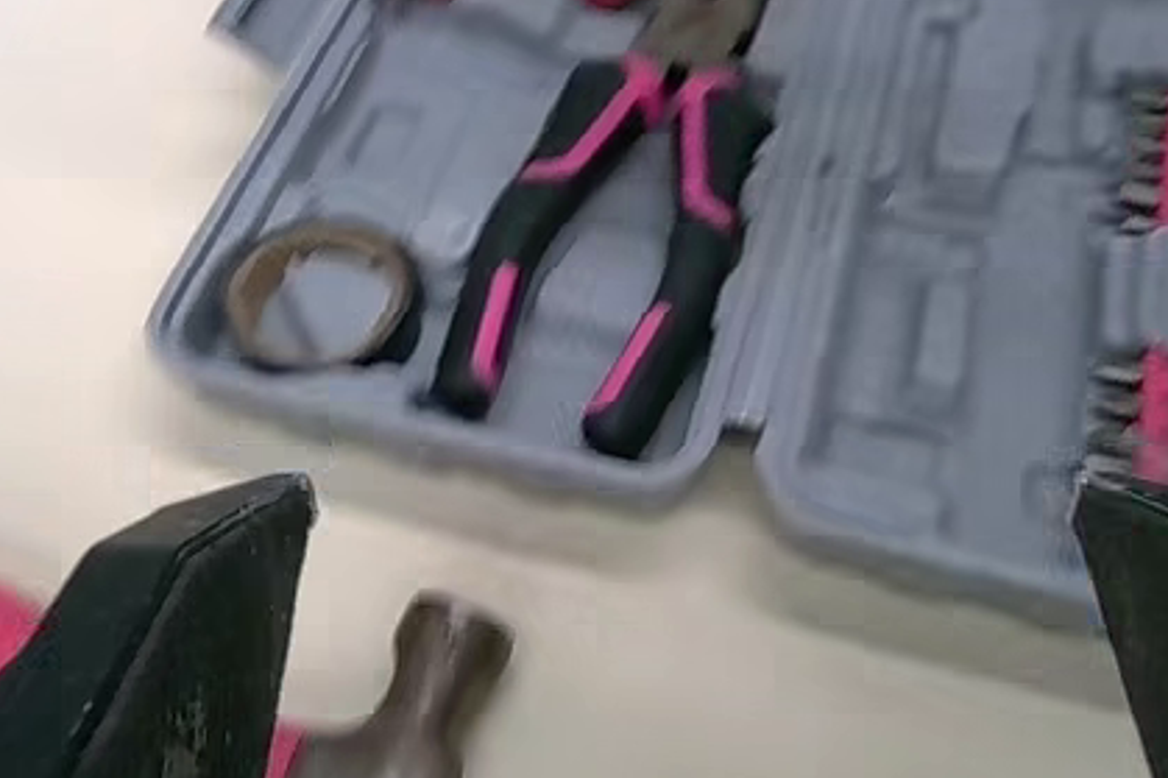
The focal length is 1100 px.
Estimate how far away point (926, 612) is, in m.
0.205
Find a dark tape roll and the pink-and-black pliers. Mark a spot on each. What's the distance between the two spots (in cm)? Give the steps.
Dark tape roll: pixel (257, 274), depth ~ 23.8 cm
Pink-and-black pliers: pixel (681, 79), depth ~ 26.6 cm
Gap across the image ~ 10.7 cm
Depth gap = 26.6 - 23.8 = 2.8 cm
Total distance = sqrt(gap across the image**2 + depth gap**2) = sqrt(10.7**2 + 2.8**2) = 11.1 cm
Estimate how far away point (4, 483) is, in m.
0.224
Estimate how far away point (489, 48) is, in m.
0.279
